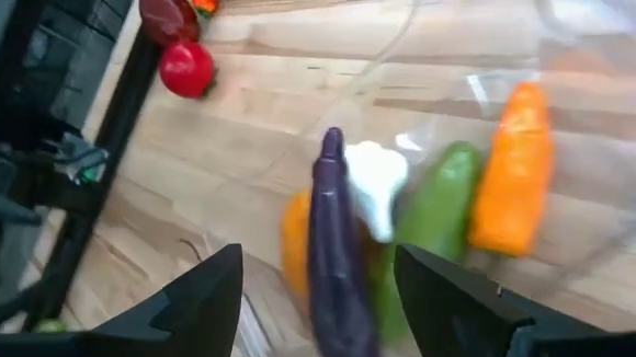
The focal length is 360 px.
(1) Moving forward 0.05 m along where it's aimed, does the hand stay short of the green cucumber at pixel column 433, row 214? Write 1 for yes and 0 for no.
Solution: 1
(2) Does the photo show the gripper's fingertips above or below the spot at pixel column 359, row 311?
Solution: above
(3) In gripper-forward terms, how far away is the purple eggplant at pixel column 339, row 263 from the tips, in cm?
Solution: 10.3
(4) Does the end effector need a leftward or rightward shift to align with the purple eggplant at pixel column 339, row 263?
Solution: right
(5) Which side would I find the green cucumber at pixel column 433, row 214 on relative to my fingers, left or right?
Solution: right
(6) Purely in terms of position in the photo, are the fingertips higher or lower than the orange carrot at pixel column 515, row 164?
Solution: lower
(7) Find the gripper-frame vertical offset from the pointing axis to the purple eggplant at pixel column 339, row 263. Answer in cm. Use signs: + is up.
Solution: -6.2
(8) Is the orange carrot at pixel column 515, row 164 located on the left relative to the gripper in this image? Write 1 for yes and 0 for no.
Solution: 0
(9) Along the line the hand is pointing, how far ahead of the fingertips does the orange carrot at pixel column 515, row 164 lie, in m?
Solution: 0.120
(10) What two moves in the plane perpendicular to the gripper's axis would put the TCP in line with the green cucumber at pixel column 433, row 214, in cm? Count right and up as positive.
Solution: 8.5, -3.7
